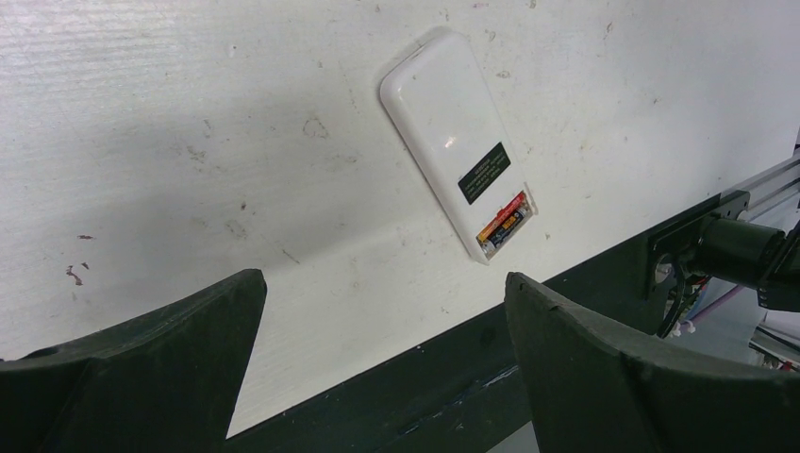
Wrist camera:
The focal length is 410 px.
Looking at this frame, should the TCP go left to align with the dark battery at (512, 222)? No
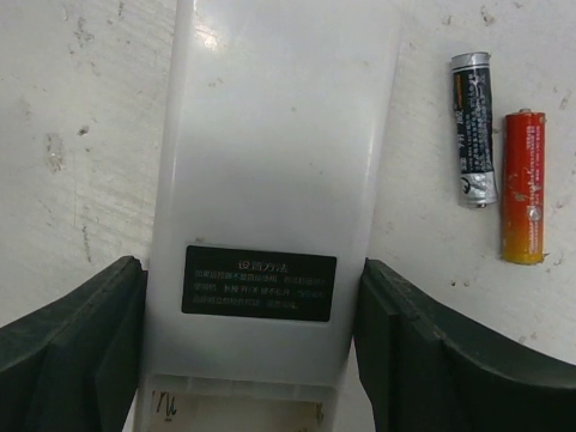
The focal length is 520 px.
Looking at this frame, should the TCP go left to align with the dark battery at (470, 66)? No
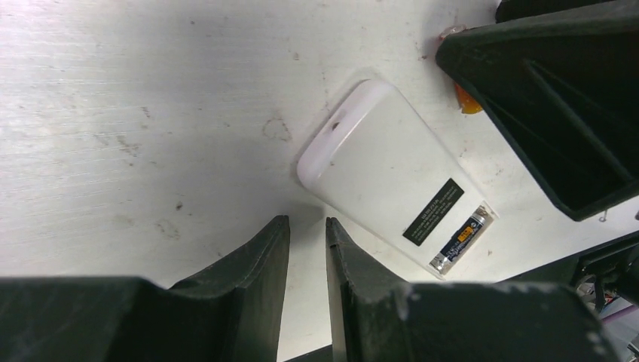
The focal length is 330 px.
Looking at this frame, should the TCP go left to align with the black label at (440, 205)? No
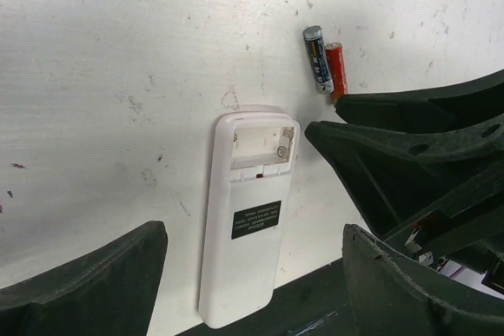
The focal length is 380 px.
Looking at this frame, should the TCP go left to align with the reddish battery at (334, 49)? No
